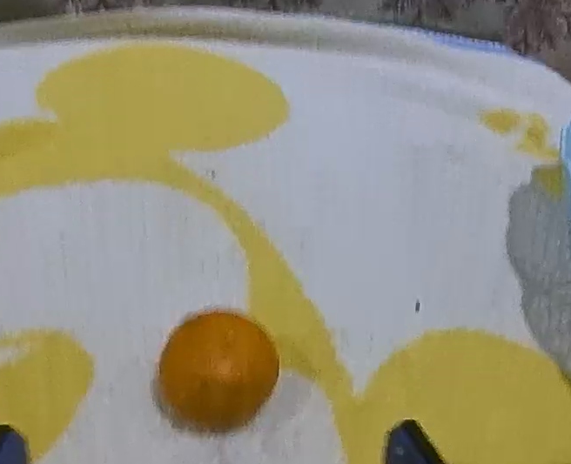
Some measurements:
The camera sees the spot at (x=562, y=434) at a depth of 7 inches.
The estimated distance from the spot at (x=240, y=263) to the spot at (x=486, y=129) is 8 inches.
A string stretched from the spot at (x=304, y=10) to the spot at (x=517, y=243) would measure 13 inches.
